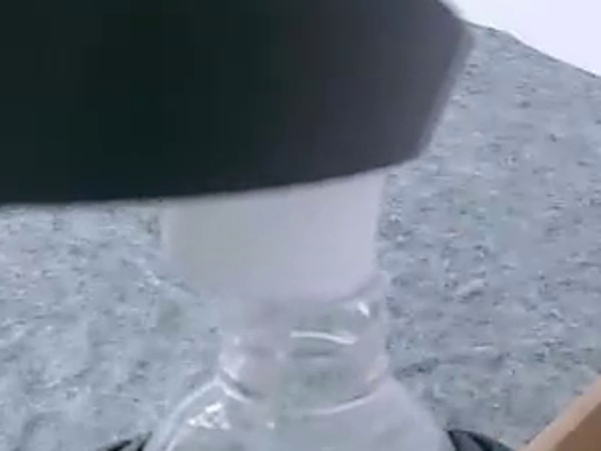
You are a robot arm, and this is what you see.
What distance is point <153, 449> from the camera at? [cm]
Maybe 11.7 cm.

Distance from point <123, 283> to point <101, 287>? [cm]
I get 0.8 cm.

Depth estimate for point <565, 437>, please. [cm]
Depth: 20.5 cm.

Farther one, point <473, 143> or point <123, 283>?
Point <473, 143> sits farther back.

